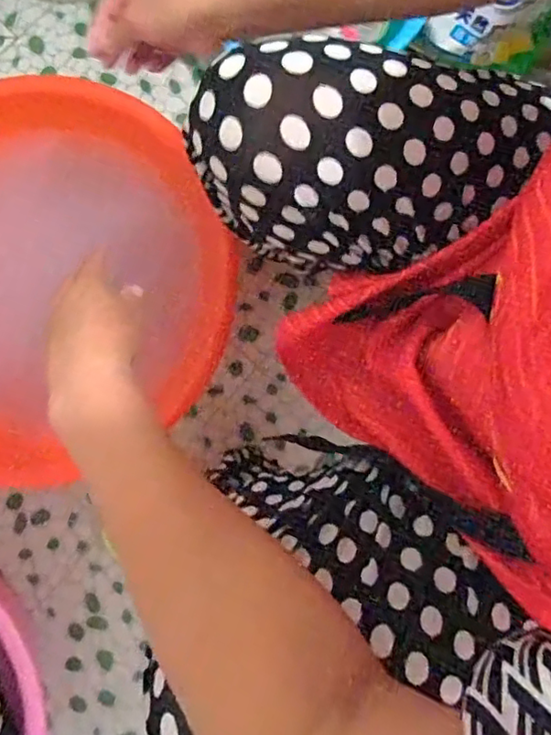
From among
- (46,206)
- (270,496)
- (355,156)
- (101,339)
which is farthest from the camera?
(46,206)

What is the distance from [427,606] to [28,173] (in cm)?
63.5

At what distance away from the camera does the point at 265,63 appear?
11.95 inches

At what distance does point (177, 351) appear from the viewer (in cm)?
79.9

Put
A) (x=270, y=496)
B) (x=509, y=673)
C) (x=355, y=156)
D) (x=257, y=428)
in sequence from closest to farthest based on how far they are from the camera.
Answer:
1. (x=509, y=673)
2. (x=355, y=156)
3. (x=270, y=496)
4. (x=257, y=428)

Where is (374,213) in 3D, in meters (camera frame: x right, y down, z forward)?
(0.062, -0.099, 0.359)

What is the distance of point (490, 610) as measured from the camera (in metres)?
0.401

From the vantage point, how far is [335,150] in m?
0.320

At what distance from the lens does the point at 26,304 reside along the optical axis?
73.4 cm

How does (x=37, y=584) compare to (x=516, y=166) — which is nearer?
(x=516, y=166)

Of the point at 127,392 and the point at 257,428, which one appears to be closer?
the point at 127,392

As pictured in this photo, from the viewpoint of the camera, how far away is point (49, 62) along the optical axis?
2.554ft

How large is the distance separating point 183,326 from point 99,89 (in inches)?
13.11

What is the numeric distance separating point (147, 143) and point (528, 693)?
654 mm

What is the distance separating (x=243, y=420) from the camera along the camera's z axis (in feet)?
2.681

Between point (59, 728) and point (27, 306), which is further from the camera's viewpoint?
point (59, 728)

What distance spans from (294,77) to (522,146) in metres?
0.166

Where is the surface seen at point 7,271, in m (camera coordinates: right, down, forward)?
(-0.353, -0.128, 0.719)

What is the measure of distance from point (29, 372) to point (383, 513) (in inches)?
19.86

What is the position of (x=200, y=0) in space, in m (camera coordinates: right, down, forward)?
(-0.052, -0.264, 0.371)

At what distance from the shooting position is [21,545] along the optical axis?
32.09 inches

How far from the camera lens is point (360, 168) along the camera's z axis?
1.088 ft

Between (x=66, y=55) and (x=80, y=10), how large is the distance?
0.238 feet
